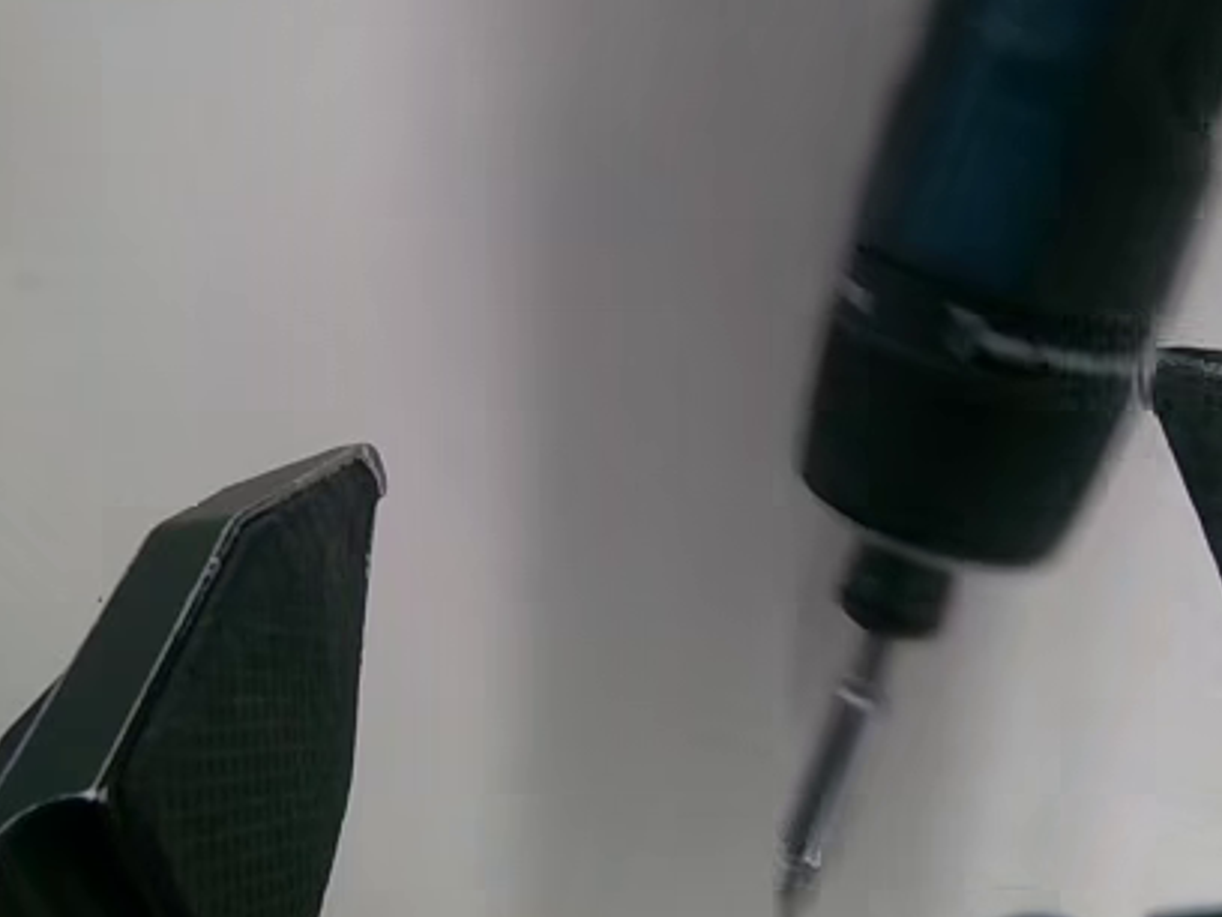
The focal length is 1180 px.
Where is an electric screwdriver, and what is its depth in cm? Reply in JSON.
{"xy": [1040, 181], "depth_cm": 12.8}
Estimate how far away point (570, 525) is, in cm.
19.5
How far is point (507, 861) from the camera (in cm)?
21.5
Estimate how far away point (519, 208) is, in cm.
18.6
